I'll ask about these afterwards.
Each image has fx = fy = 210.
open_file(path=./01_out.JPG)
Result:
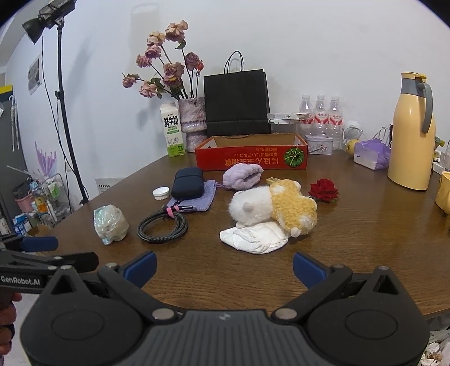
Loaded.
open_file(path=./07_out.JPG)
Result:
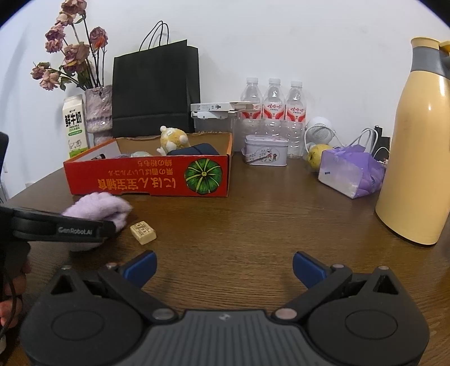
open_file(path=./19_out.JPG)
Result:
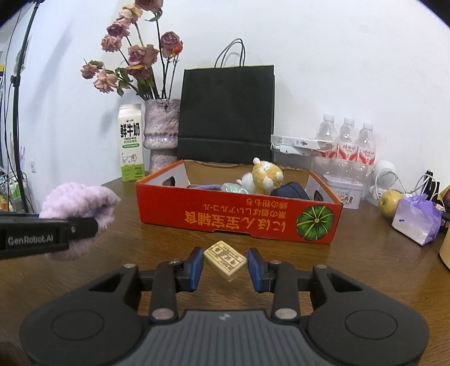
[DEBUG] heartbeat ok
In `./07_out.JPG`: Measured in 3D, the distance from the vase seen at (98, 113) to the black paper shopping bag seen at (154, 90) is 20 cm.
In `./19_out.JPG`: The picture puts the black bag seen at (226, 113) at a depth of 49 cm.
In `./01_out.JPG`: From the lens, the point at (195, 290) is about 23 cm away.
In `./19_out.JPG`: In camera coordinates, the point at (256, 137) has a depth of 49 cm.
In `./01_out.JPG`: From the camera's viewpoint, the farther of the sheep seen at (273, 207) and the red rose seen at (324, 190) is the red rose.
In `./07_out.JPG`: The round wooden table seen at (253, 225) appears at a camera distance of 27 cm.
